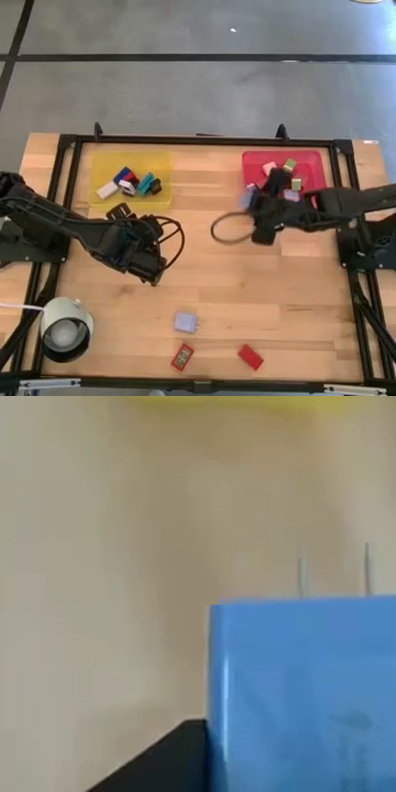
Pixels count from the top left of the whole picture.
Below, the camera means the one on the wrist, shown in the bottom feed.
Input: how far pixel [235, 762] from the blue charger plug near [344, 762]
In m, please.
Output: around 0.017 m
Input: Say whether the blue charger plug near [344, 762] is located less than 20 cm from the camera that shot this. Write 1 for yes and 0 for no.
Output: 1
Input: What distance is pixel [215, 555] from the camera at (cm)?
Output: around 34.6 cm
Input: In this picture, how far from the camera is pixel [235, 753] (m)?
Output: around 0.096 m
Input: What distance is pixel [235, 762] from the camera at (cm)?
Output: around 9.5 cm
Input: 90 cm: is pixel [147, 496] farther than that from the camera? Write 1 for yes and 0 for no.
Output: 0
